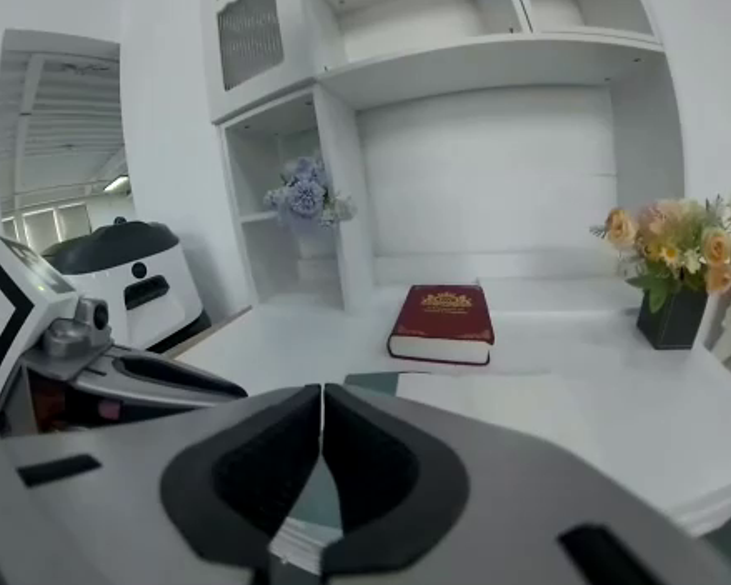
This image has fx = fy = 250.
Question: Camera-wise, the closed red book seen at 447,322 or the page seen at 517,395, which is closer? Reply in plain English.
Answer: Going with the page.

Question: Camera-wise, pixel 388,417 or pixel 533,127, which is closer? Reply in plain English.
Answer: Going with pixel 388,417.

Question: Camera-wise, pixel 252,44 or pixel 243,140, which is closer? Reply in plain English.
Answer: Going with pixel 252,44.

